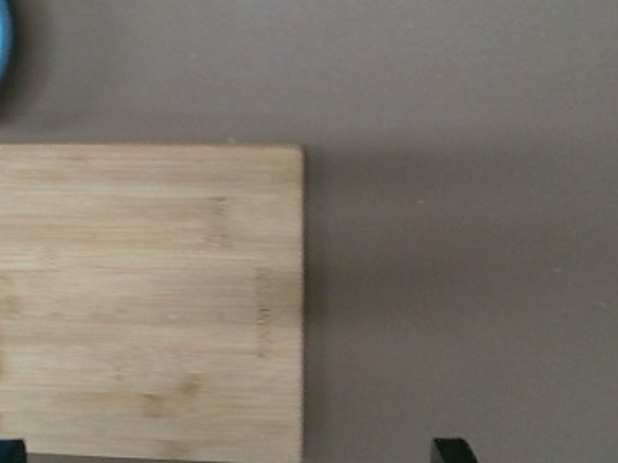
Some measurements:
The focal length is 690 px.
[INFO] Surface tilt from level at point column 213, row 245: 0 degrees
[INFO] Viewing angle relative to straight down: 15 degrees
